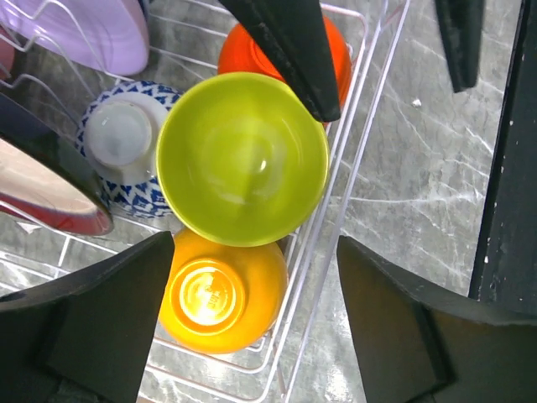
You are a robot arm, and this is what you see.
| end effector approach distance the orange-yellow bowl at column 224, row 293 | 1.2 centimetres |
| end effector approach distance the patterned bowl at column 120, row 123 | 10.9 centimetres |
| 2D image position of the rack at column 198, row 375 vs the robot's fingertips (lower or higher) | lower |
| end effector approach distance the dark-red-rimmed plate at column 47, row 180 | 6.6 centimetres |
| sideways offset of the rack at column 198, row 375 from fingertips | left 5.8 centimetres |
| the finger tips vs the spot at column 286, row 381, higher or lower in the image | higher |
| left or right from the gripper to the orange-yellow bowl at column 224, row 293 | left |
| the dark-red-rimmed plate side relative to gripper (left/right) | left |
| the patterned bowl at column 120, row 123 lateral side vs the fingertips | left |
